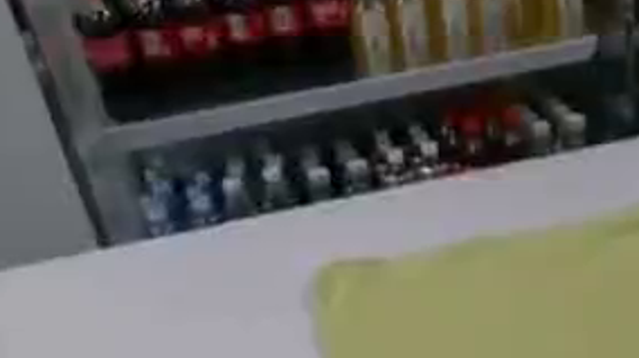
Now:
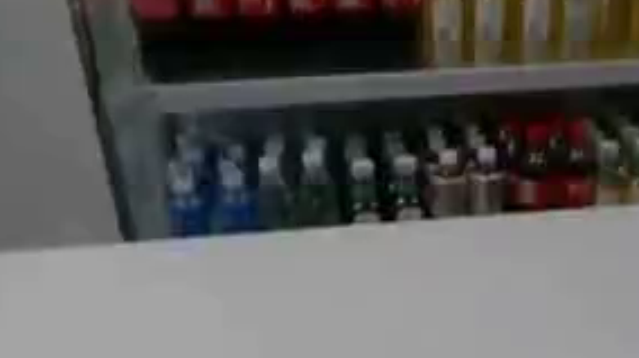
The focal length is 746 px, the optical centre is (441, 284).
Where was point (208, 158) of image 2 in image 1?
[176, 187]
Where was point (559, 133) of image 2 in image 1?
[494, 121]
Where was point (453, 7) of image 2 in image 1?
[379, 19]
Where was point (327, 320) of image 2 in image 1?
[273, 278]
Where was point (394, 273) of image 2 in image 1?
[326, 238]
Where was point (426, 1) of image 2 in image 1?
[354, 16]
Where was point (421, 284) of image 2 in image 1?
[347, 243]
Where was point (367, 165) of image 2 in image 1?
[323, 173]
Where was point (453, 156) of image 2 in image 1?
[399, 154]
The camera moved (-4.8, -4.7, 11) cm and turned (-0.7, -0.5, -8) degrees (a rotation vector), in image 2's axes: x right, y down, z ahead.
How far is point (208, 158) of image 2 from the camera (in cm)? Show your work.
In image 1: (176, 187)
Lens distortion: small
With the camera's turn undone = (176, 187) rotated by (0.7, 0.5, 8) degrees = (199, 143)
Shift in y = 143 - 158 = -15 px
Pixels from centre = 143 - 284 = -141 px
Depth = (focal length * move down - pixels from centre * move ahead) / shift = (746 * (-4.7) - (-141) * 11) / (-15) = (-3506.2 - (-1551)) / (-15) = -1955.2 / (-15) = 130.3 cm
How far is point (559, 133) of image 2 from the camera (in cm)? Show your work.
In image 1: (494, 121)
Lens distortion: small
With the camera's turn undone = (494, 121) rotated by (0.7, 0.5, 8) degrees = (524, 121)
Shift in x = 524 - 559 = -35 px
Pixels from centre = 524 - 441 = 83 px
Depth = (focal length * move right - pixels from centre * move ahead) / shift = (746 * (-4.8) - 83 * 11) / (-35) = (-3580.8 - 913) / (-35) = -4493.8 / (-35) = 128.4 cm
